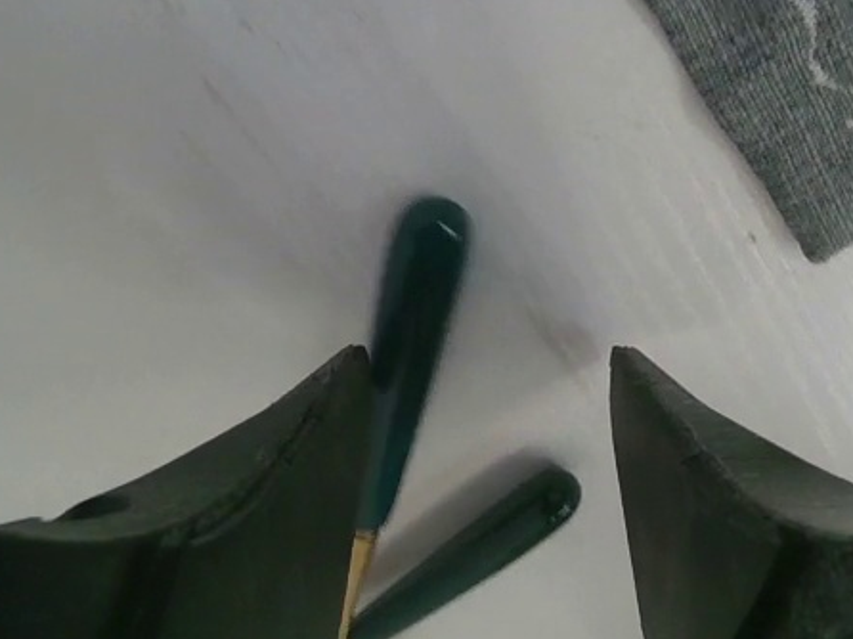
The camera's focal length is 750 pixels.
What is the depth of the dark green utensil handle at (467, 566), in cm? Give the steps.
Actual size ~ 1.3 cm
Endpoints: (448, 540), (479, 582)
Size in the image = sqrt((479 - 448)**2 + (582 - 540)**2) = 52 px
Distance from the camera = focal length * actual size / size in the image = 750 * 1.3 / 52 = 18.8 cm
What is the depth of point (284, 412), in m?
0.108
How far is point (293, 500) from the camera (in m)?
0.093
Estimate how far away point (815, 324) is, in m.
0.149
